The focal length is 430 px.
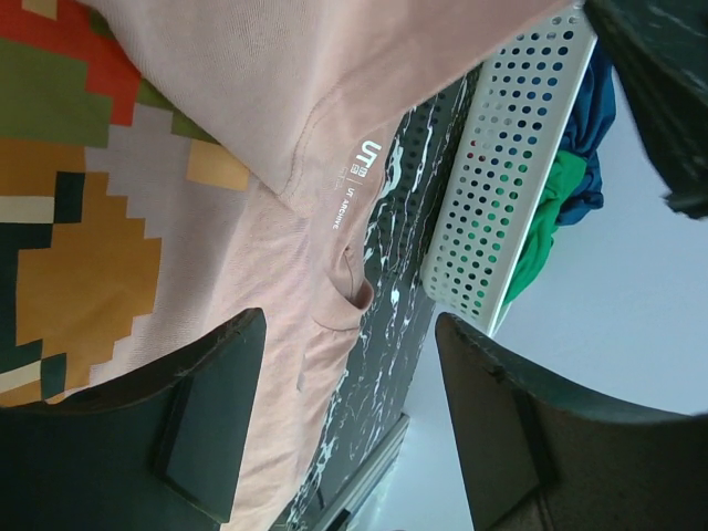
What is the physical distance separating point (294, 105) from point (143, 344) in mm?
100

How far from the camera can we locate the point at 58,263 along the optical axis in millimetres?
115

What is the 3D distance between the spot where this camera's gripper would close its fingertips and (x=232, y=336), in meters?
0.046

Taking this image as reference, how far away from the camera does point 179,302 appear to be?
0.517 feet

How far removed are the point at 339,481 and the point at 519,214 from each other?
1.080ft

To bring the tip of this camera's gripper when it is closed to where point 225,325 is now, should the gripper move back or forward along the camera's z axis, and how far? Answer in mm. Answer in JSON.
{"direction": "back", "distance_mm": 23}

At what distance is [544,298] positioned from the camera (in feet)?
1.925

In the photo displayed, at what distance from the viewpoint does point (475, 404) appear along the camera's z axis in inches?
4.20

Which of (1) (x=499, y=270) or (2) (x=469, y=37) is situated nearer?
(2) (x=469, y=37)

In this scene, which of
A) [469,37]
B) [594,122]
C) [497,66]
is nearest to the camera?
[469,37]

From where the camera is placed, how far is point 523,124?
1.177 feet

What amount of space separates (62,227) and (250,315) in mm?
57

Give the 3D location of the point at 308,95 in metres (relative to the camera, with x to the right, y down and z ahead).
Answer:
(-0.018, -0.065, 0.160)

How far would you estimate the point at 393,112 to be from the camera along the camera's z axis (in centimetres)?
18.3

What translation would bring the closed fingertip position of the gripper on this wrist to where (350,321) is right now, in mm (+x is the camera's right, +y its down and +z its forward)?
(-2, 15, 137)

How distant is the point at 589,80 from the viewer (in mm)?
421

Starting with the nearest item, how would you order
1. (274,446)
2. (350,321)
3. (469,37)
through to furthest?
(469,37), (274,446), (350,321)

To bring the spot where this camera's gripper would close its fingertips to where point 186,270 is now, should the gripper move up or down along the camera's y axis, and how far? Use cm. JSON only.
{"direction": "up", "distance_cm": 1.9}

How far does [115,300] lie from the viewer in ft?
0.444

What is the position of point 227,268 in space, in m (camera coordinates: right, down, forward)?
(-0.052, -0.001, 0.174)

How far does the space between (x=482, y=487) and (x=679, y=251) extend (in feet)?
1.808

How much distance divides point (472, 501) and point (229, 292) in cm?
12.0

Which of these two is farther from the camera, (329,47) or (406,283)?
(406,283)

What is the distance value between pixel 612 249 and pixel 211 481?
1.889ft

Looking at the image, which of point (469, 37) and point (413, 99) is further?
point (413, 99)

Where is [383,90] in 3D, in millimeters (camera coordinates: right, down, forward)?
(11, -74, 177)

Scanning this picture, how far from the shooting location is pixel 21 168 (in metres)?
0.100
